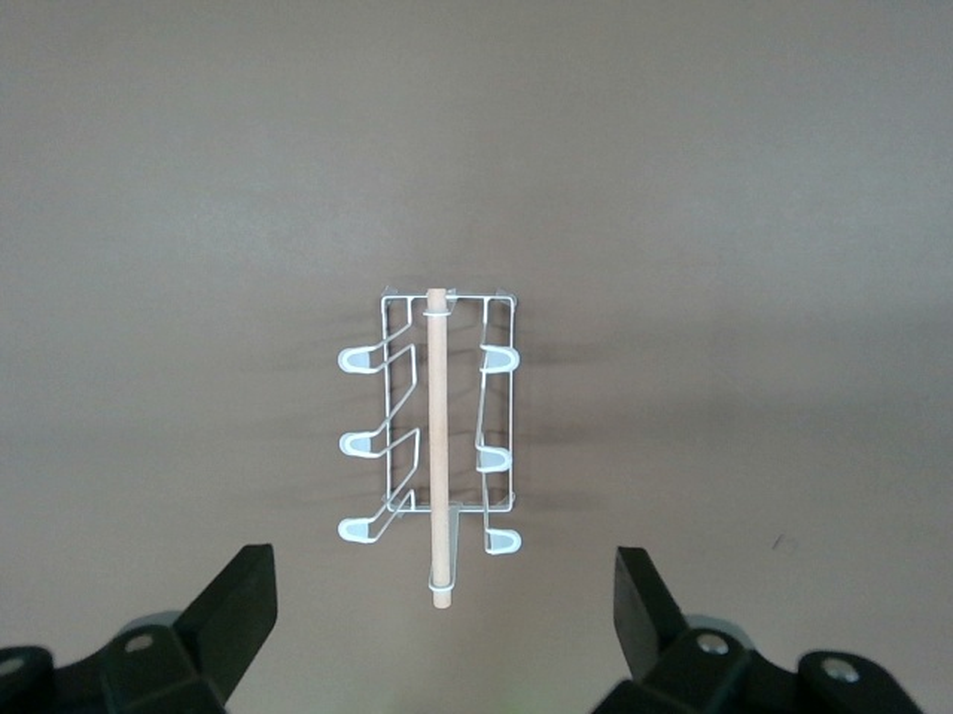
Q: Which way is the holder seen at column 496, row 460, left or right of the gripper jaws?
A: right
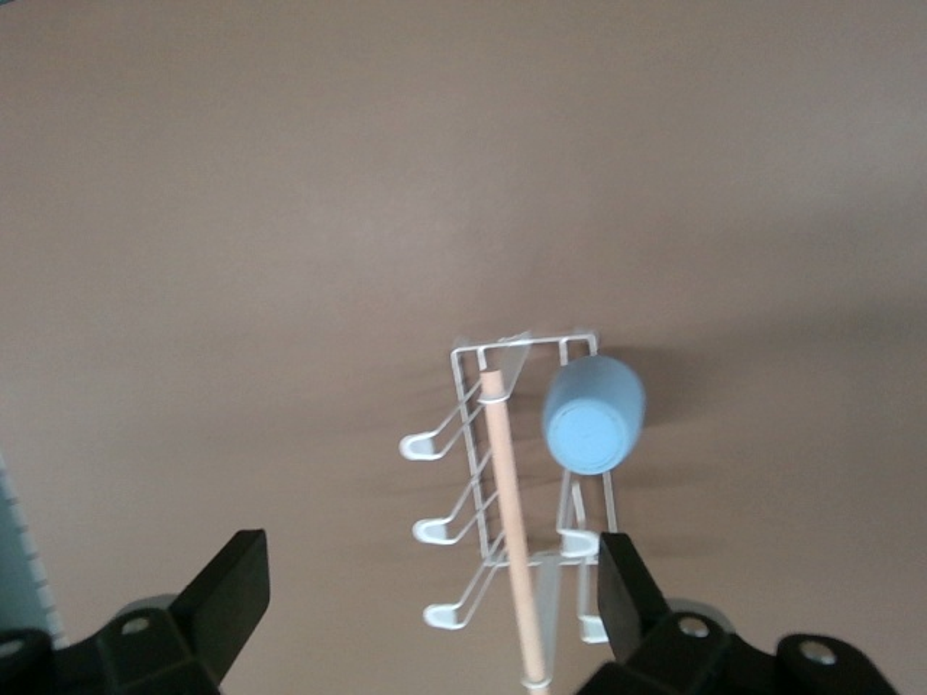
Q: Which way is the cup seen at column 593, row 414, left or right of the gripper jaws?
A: right
